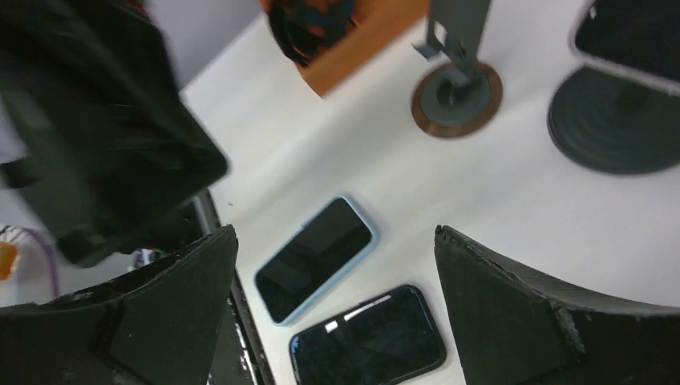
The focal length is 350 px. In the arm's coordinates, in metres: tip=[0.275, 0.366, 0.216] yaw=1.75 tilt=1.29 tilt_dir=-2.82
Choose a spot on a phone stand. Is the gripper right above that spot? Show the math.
Phone stand: pixel (459, 119)
Spot straight below the gripper: (432, 284)
Error right in the image ≈ 0.045 m
Error up in the image ≈ 0.158 m
Image right, in the arm's axes = (cos(yaw), sin(yaw)) = (cos(1.75), sin(1.75)) = (-0.178, 0.984)
Image up, in the arm's axes = (-sin(yaw), cos(yaw)) = (-0.984, -0.178)
Move = error right · image right + error up · image up = 0.045 · (-0.178, 0.984) + 0.158 · (-0.984, -0.178) = (-0.163, 0.016) m
New position = tip + move = (0.275, 0.366) + (-0.163, 0.016) = (0.112, 0.382) m
Distance to move = √((-0.163)² + 0.016²) = 0.164 m
Lined up (within 0.02 m)? 0.164 ≥ 0.02, so no
